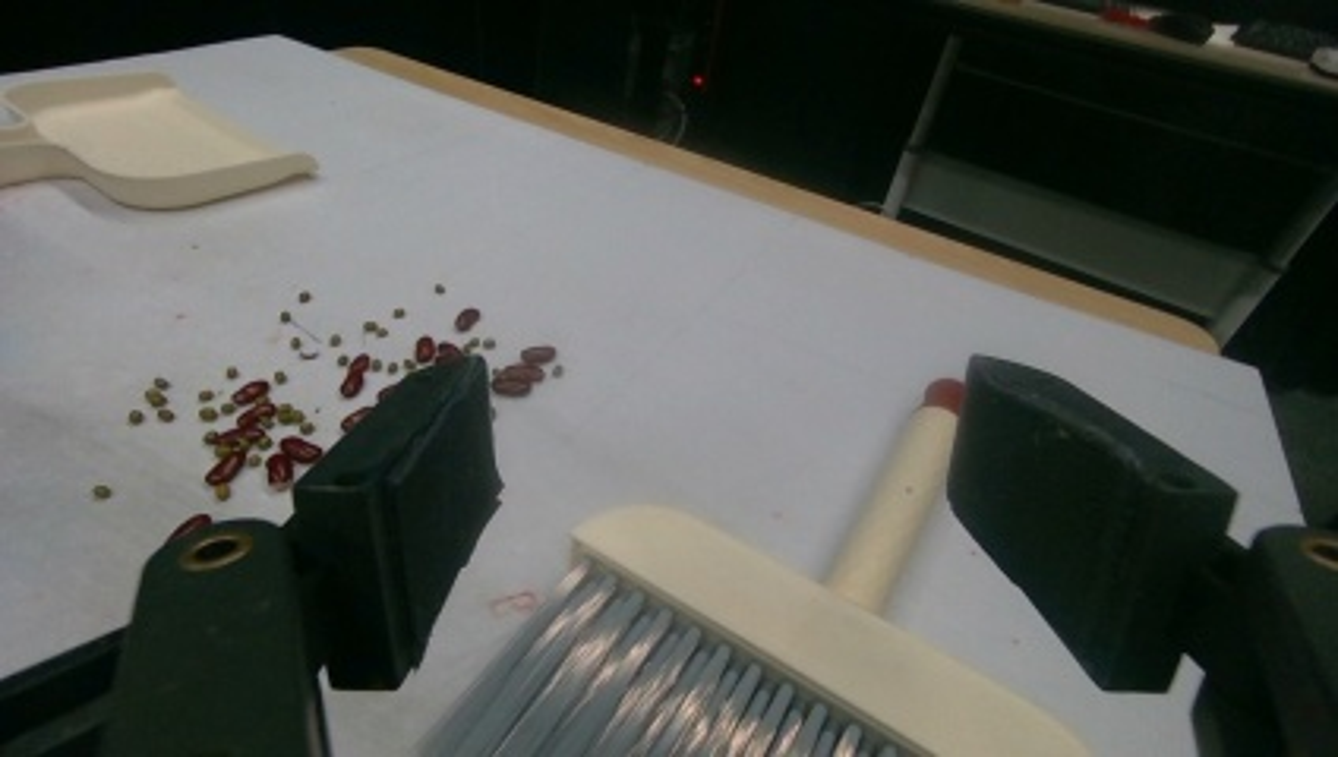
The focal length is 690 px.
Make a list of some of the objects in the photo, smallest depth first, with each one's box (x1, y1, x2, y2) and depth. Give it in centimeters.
- red kidney bean: [265, 451, 293, 486]; 23.5 cm
- red kidney bean: [492, 375, 533, 397]; 28.6 cm
- red kidney bean: [499, 363, 546, 385]; 29.6 cm
- cream dustpan: [0, 73, 316, 208]; 41.8 cm

